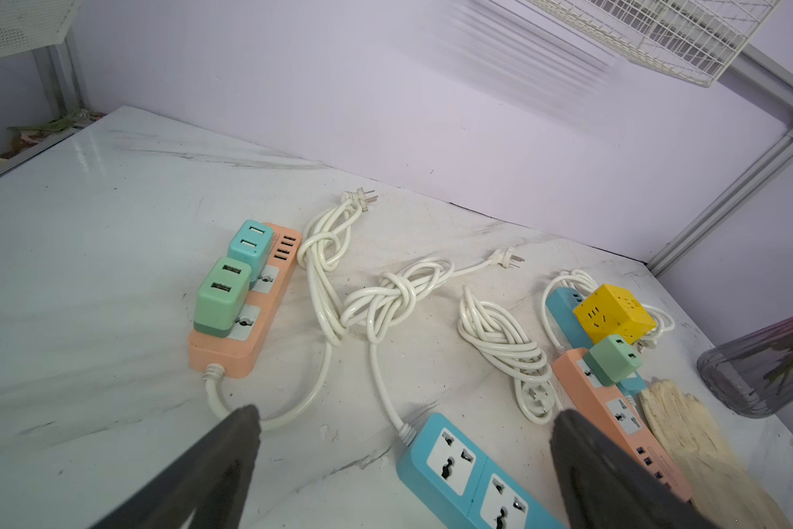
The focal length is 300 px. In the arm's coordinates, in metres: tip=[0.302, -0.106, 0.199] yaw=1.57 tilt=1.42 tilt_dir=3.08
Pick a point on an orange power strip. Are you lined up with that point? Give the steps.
Orange power strip: at (232, 351)
Going straight down, the gripper lands: below the picture
Offset right in the picture ≈ -0.095 m
Offset up in the picture ≈ 0.105 m
Picture right, in the arm's axes = (cos(yaw), sin(yaw)) = (cos(1.57), sin(1.57)) = (0.001, 1.000)
Picture up, in the arm's axes = (-sin(yaw), cos(yaw)) = (-1.000, 0.001)
Move = offset right * picture right + offset up * picture up = -0.095 * (0.001, 1.000) + 0.105 * (-1.000, 0.001) = (-0.105, -0.095) m
Target = tip + move = (0.302, -0.106) + (-0.105, -0.095) = (0.197, -0.201) m
Distance to move = sqrt((-0.105)^2 + (-0.095)^2) = 0.142 m
Lined up (within 0.02 m)? 0.142 >= 0.02, so no
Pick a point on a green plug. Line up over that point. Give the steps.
Green plug: at (223, 290)
Going straight down, the gripper lands: below the picture
Offset right in the picture ≈ -0.109 m
Offset up in the picture ≈ 0.118 m
Picture right, in the arm's axes = (cos(yaw), sin(yaw)) = (cos(1.57), sin(1.57)) = (0.001, 1.000)
Picture up, in the arm's axes = (-sin(yaw), cos(yaw)) = (-1.000, 0.001)
Move = offset right * picture right + offset up * picture up = -0.109 * (0.001, 1.000) + 0.118 * (-1.000, 0.001) = (-0.118, -0.109) m
Target = tip + move = (0.302, -0.106) + (-0.118, -0.109) = (0.184, -0.215) m
Distance to move = sqrt((-0.118)^2 + (-0.109)^2) = 0.161 m
Lined up to begin with (within 0.02 m)? 0.161 >= 0.02, so no
